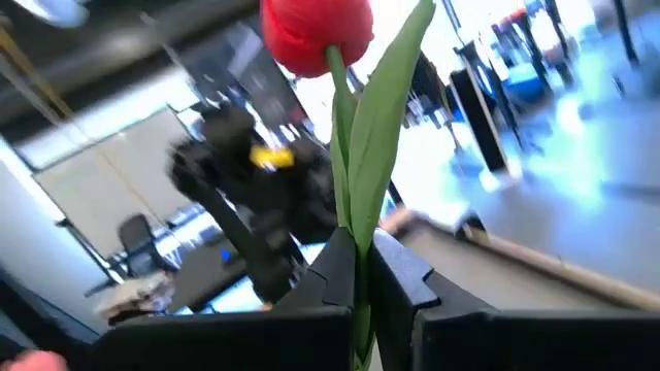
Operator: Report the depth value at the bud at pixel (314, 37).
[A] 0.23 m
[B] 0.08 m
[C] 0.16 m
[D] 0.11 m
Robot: [D] 0.11 m
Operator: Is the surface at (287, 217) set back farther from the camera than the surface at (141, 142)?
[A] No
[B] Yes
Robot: [A] No
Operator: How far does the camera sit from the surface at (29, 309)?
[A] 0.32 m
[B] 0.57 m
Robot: [B] 0.57 m
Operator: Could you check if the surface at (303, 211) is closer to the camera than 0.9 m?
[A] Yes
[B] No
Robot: [A] Yes
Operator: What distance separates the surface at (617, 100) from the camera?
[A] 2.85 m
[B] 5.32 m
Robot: [A] 2.85 m
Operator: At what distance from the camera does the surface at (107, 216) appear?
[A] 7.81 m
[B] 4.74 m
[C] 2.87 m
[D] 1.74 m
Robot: [C] 2.87 m
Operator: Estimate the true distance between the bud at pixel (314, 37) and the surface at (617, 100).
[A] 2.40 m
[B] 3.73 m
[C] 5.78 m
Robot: [B] 3.73 m
